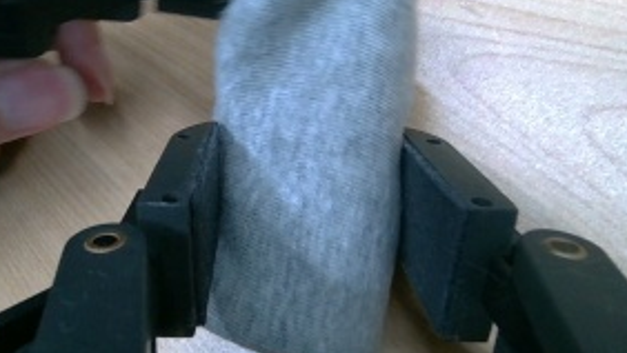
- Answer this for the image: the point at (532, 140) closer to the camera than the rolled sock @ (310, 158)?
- No
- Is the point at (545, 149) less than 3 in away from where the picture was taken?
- No
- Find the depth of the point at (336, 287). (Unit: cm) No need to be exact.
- Roughly 8 cm.
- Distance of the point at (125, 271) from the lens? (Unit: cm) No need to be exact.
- Around 6 cm.
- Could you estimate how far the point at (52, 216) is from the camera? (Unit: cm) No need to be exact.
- It's 14 cm away.
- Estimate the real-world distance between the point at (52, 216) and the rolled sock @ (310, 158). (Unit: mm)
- Around 102 mm.
